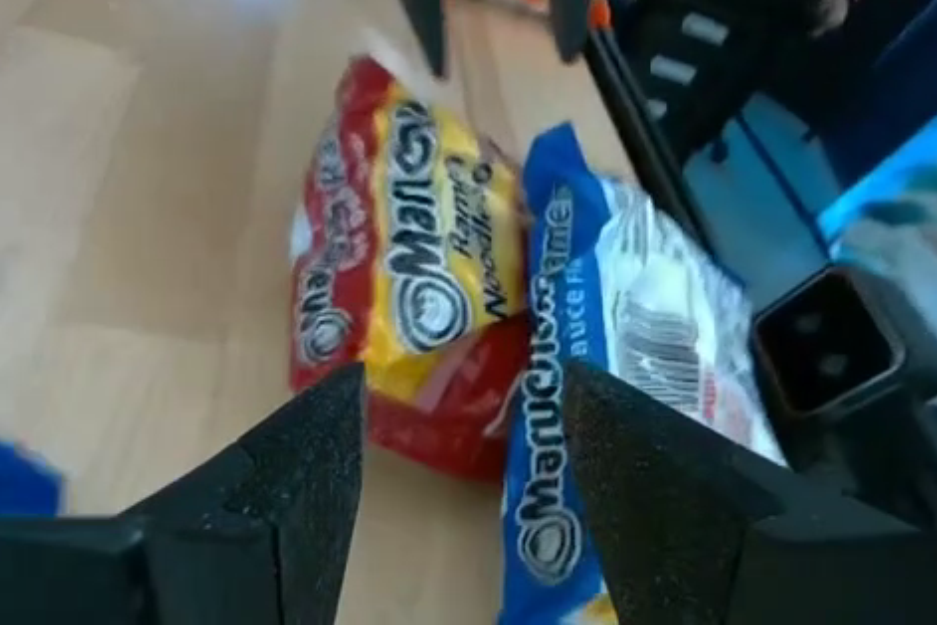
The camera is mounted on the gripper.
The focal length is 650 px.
Coming at the red-and-yellow Maruchan packet located at [406, 239] from the same side as the blue packet located at [641, 309]: is that the left or right in the camera image? Answer: right
Suppose a caption reads 'the red-and-yellow Maruchan packet located at [406, 239] appears on the right side of the blue packet located at [641, 309]'. Is the caption in error? Answer: yes
